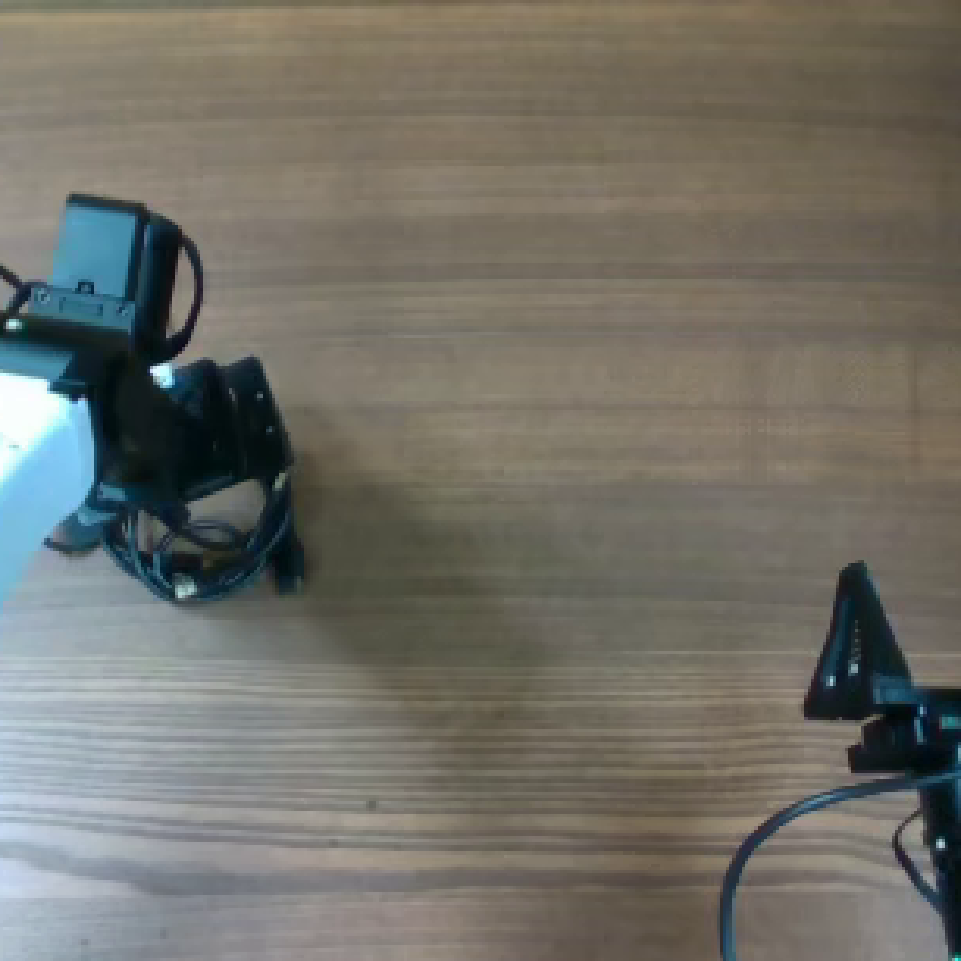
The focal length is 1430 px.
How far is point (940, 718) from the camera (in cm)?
67.2
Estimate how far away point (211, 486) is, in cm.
77.8
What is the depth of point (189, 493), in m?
0.776
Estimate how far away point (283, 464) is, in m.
0.789
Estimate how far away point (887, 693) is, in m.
0.670
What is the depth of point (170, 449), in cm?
73.6
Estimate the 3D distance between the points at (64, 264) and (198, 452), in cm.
14.4
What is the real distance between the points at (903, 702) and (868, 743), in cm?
3.6
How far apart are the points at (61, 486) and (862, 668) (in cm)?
38.3
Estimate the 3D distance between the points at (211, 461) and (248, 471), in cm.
2.1
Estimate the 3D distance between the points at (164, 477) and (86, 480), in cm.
14.9
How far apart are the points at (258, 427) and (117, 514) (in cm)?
9.1
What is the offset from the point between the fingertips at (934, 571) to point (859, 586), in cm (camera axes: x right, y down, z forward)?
-4.8, 0.8, -2.8
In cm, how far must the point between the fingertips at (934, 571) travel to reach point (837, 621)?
6.2
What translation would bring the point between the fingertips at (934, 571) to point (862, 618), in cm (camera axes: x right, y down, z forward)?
-5.0, 2.3, -3.9
